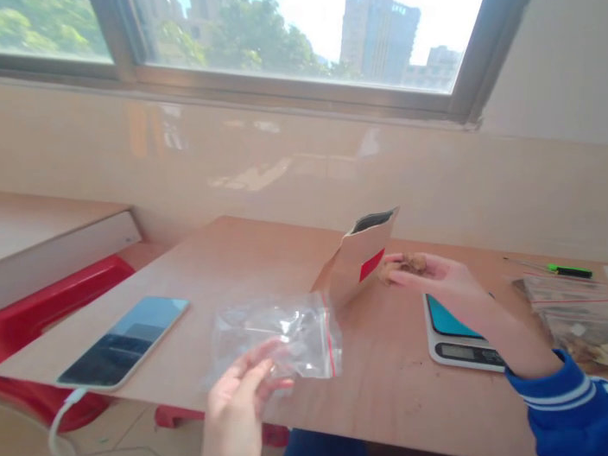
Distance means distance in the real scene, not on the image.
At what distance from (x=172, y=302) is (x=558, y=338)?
2.062ft

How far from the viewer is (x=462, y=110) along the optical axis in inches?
19.00

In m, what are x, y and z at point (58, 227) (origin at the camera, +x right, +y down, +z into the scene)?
(-0.582, -0.004, 0.819)

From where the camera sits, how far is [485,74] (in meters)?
0.428

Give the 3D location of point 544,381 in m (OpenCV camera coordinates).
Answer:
(0.204, 0.175, 0.204)

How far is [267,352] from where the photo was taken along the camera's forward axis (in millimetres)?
321

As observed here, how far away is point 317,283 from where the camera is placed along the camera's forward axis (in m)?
0.462

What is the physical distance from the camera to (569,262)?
572 millimetres

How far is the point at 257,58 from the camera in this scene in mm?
3233

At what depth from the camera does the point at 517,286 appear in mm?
500

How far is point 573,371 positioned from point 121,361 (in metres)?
0.512

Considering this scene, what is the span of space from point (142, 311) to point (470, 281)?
497 millimetres

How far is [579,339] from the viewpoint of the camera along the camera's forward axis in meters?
0.361

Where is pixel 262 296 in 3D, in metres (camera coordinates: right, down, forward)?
(-0.066, 0.160, 0.518)

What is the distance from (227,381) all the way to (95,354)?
0.240 m

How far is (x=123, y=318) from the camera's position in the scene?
1.634 ft

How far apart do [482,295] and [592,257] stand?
0.635 metres
